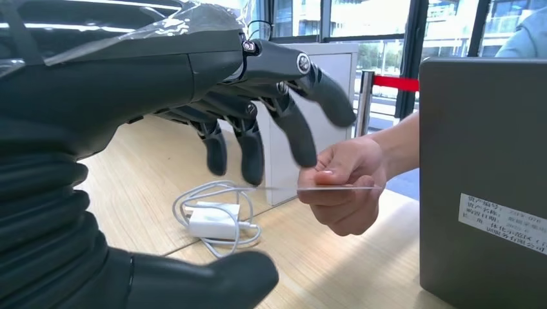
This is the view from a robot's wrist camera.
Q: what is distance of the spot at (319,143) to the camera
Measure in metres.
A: It's about 0.478 metres away.
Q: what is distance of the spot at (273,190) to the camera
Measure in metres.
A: It's about 0.443 metres away.
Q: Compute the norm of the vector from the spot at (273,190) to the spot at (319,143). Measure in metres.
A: They're about 0.115 metres apart.
